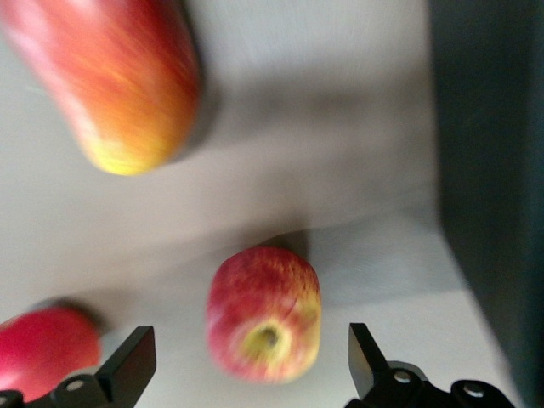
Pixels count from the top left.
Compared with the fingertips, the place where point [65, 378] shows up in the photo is lower.
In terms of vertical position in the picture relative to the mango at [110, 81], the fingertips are further down.
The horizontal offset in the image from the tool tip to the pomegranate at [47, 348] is 14cm to the left.
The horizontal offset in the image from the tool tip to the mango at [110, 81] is 5cm to the left.
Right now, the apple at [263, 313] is 1cm from the gripper tips.
